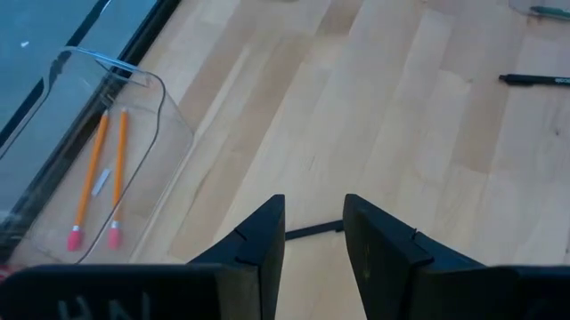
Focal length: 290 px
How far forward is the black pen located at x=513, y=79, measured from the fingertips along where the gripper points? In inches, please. Around 12.0 in.
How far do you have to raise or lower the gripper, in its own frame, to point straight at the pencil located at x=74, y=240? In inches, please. 6.4 in down.
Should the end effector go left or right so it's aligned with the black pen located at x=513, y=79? Right.
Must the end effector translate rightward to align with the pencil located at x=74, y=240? No.
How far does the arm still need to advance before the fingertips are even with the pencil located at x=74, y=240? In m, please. Around 0.211 m.
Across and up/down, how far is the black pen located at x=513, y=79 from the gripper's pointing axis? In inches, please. 11.5 in right, 1.2 in up.
